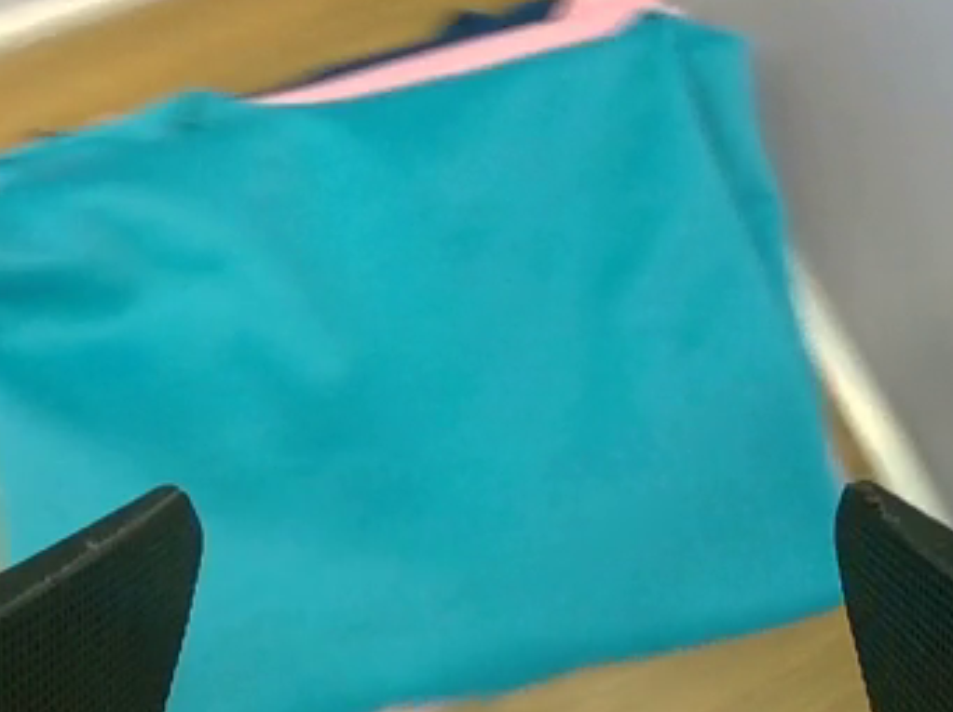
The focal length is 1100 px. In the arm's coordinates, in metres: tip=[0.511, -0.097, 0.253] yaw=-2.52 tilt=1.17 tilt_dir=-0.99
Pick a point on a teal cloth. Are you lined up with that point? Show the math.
Teal cloth: at (451, 344)
Spot straight below the gripper: (474, 611)
Gap right in the picture ≈ -0.009 m
Gap up in the picture ≈ 0.079 m
Picture right, in the arm's axes = (cos(yaw), sin(yaw)) = (cos(-2.52), sin(-2.52)) = (-0.813, -0.582)
Picture up, in the arm's axes = (-sin(yaw), cos(yaw)) = (0.582, -0.813)
Move = gap right × picture right + gap up × picture up = -0.009 × (-0.813, -0.582) + 0.079 × (0.582, -0.813) = (0.053, -0.059) m
New position = tip + move = (0.511, -0.097) + (0.053, -0.059) = (0.564, -0.156) m
Length of the move = √(0.053² + (-0.059)²) = 0.079 m
Lined up (within 0.02 m)? 0.079 ≥ 0.02, so no
